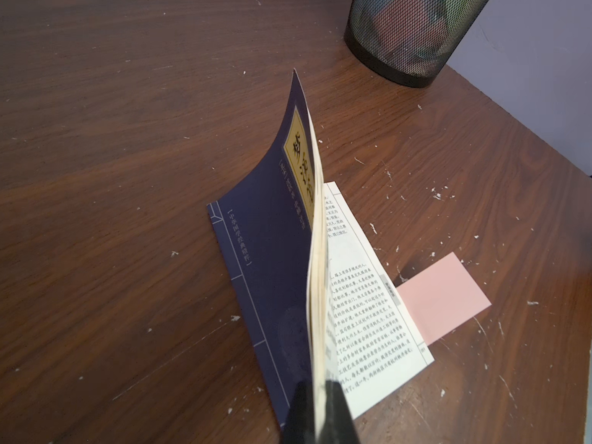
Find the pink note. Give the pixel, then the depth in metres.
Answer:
[440, 298], 0.229 metres

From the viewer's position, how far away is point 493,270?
0.261 meters

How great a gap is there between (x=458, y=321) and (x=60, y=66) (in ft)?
1.424

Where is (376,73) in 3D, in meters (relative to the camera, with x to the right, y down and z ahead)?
(0.131, -0.223, 0.412)

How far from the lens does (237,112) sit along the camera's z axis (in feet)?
0.954

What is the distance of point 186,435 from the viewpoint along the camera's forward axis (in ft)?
0.490

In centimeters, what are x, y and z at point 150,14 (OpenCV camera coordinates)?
(-17.5, -23.7, 34.3)

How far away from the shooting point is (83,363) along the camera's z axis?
0.519 feet

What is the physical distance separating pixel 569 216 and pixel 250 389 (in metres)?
0.490

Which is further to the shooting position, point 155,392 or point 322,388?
point 155,392

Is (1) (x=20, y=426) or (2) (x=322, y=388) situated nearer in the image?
(2) (x=322, y=388)

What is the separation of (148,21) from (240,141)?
20.1 centimetres

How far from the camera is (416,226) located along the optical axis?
0.268m

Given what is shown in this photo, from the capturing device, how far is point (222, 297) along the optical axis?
0.191m

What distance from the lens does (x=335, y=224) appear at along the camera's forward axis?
0.246m

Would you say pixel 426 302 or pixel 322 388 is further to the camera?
pixel 426 302

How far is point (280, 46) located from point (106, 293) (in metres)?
0.359

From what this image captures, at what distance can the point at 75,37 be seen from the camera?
0.294 meters
